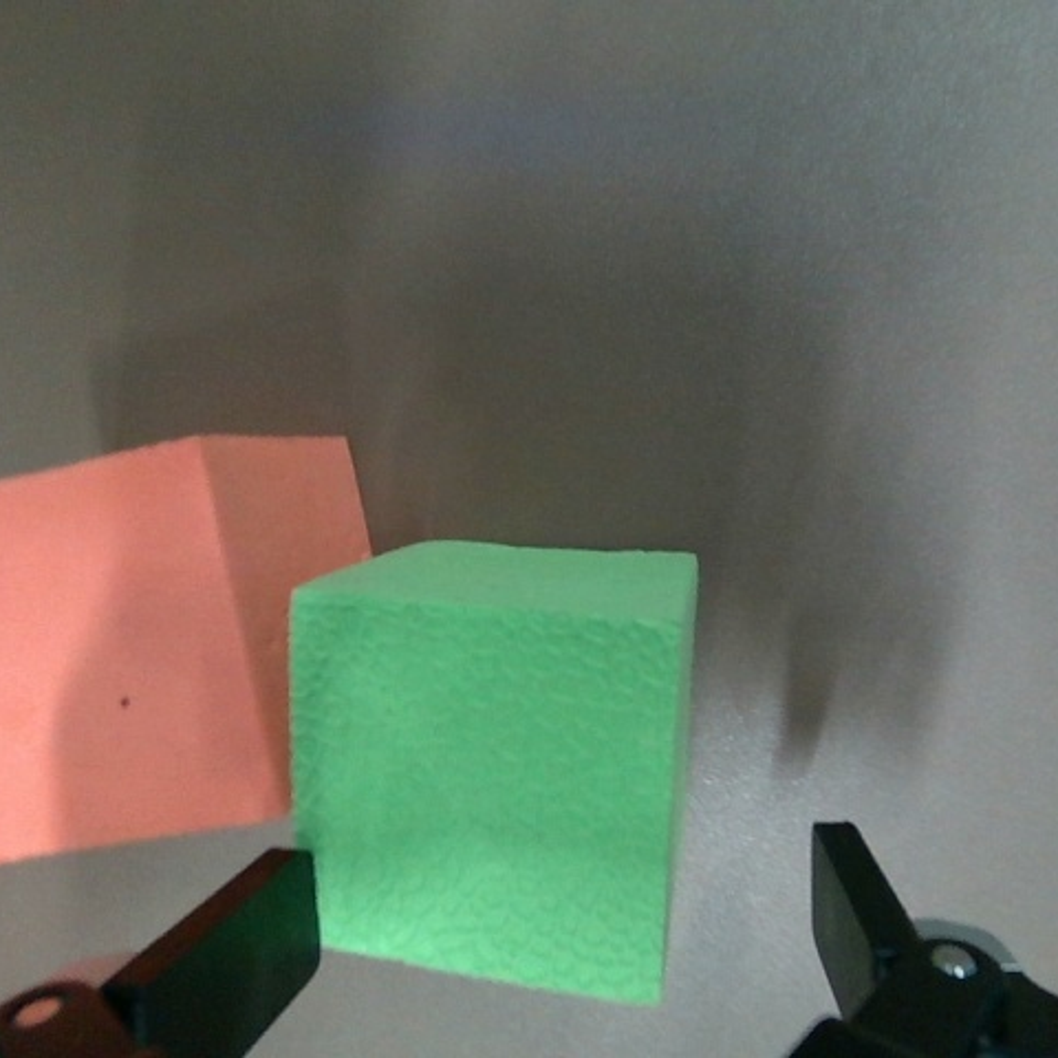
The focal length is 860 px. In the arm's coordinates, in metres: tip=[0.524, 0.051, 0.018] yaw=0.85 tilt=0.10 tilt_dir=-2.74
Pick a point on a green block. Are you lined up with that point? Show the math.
Green block: pixel (490, 695)
Where the gripper would land: (564, 842)
Offset right in the image: about -0.005 m
Offset up in the image: about 0.039 m
Image right, in the arm's axes = (cos(yaw), sin(yaw)) = (cos(0.85), sin(0.85)) = (0.660, 0.751)
Image up, in the arm's axes = (-sin(yaw), cos(yaw)) = (-0.751, 0.660)
Move = offset right * image right + offset up * image up = -0.005 * (0.660, 0.751) + 0.039 * (-0.751, 0.660) = (-0.033, 0.022) m
New position = tip + move = (0.524, 0.051) + (-0.033, 0.022) = (0.491, 0.073) m
Length of the move = sqrt((-0.033)^2 + 0.022^2) = 0.040 m
Lined up (within 0.02 m)? 0.040 >= 0.02, so no
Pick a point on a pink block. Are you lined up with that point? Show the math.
Pink block: pixel (98, 605)
Where the gripper would land: (564, 842)
Offset right in the image: about -0.065 m
Offset up in the image: about 0.052 m
Image right, in the arm's axes = (cos(yaw), sin(yaw)) = (cos(0.85), sin(0.85)) = (0.660, 0.751)
Image up, in the arm's axes = (-sin(yaw), cos(yaw)) = (-0.751, 0.660)
Move = offset right * image right + offset up * image up = -0.065 * (0.660, 0.751) + 0.052 * (-0.751, 0.660) = (-0.082, -0.014) m
New position = tip + move = (0.524, 0.051) + (-0.082, -0.014) = (0.442, 0.037) m
Length of the move = sqrt((-0.082)^2 + (-0.014)^2) = 0.083 m
Lined up (within 0.02 m)? 0.083 >= 0.02, so no
